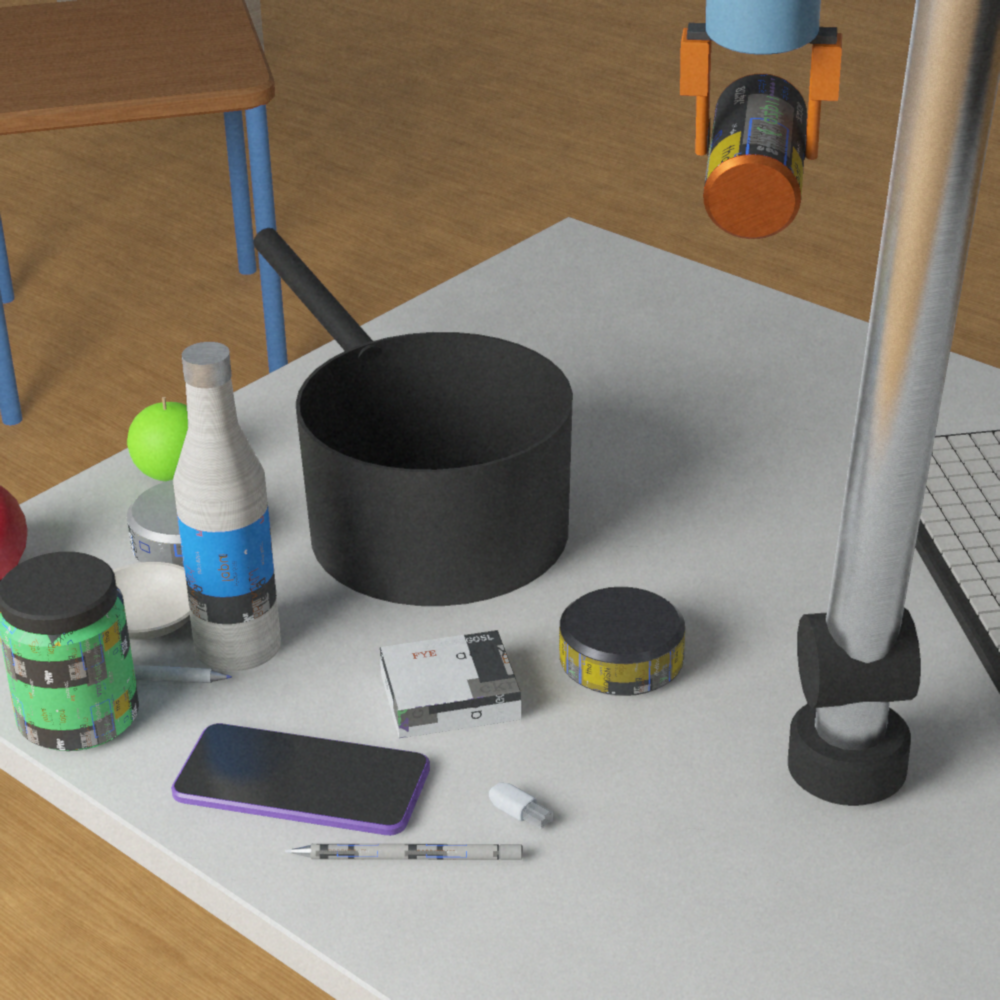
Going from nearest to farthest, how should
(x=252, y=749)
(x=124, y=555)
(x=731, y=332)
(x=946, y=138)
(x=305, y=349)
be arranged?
(x=946, y=138), (x=252, y=749), (x=124, y=555), (x=731, y=332), (x=305, y=349)

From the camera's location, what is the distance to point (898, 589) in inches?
46.50

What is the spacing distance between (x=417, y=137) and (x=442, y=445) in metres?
2.18

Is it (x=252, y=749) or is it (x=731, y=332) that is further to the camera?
(x=731, y=332)

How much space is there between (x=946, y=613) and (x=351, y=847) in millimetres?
469

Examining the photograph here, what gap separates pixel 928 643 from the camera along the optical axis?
55.17 inches

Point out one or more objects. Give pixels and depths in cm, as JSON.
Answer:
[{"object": "pot", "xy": [429, 427], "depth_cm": 158.9}, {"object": "box", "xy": [450, 683], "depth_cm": 133.3}]

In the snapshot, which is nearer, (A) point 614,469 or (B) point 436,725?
(B) point 436,725

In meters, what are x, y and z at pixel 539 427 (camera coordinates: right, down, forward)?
(0.030, -0.055, 1.546)

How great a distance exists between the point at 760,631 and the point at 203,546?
389 mm

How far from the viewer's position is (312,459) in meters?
1.43

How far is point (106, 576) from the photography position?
129.5 cm

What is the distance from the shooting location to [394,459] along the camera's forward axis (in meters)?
1.60

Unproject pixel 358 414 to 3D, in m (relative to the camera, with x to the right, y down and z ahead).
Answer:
(-0.108, -0.065, 1.558)

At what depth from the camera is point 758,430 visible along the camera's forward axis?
164.1 centimetres

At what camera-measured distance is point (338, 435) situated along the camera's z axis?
154.9 centimetres

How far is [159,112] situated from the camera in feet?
8.72

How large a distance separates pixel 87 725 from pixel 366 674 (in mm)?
192
